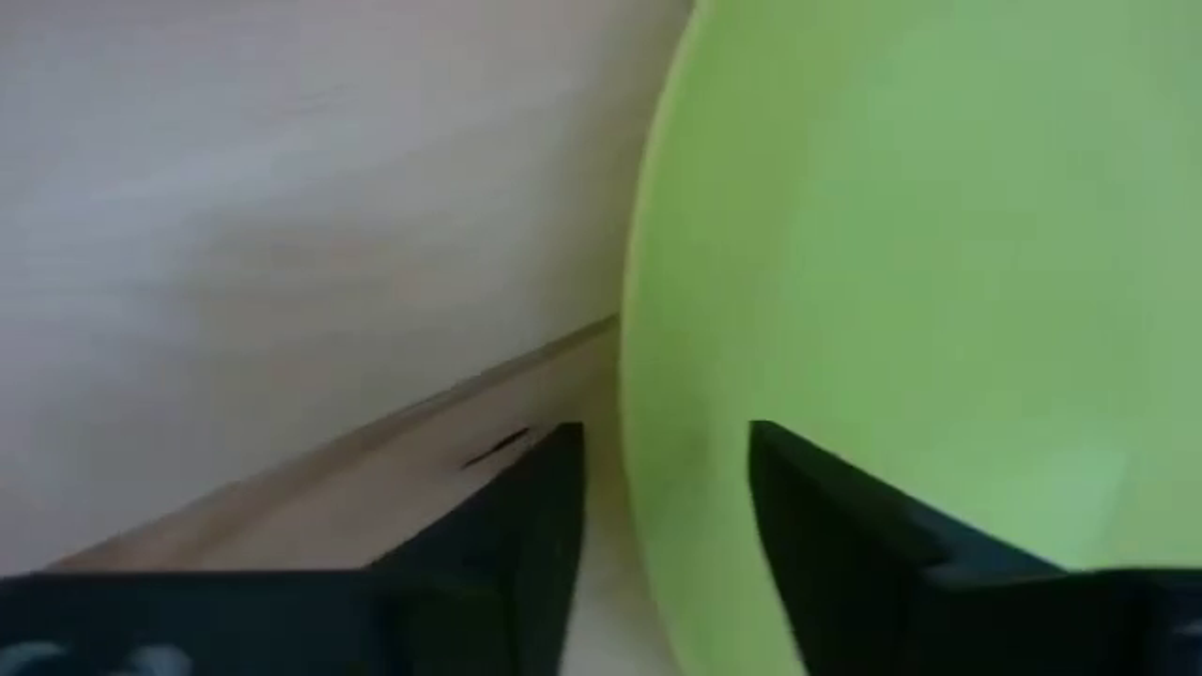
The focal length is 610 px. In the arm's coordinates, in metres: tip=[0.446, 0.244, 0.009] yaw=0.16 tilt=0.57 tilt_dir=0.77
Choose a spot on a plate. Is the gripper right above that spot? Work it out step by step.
Plate: pixel (902, 246)
Going straight down, the gripper lands at: (662, 450)
Gap right in the image ~ 0.056 m
Gap up in the image ~ 0.039 m
Image right, in the arm's axes = (cos(yaw), sin(yaw)) = (cos(0.16), sin(0.16)) = (0.987, 0.159)
Image up, in the arm's axes = (-sin(yaw), cos(yaw)) = (-0.159, 0.987)
Move = gap right * image right + gap up * image up = 0.056 * (0.987, 0.159) + 0.039 * (-0.159, 0.987) = (0.049, 0.047) m
Goal = tip + move = (0.446, 0.244) + (0.049, 0.047) = (0.495, 0.291) m
Distance to move = sqrt(0.049**2 + 0.047**2) = 0.068 m
Lined up (within 0.02 m)? 0.068 >= 0.02, so no
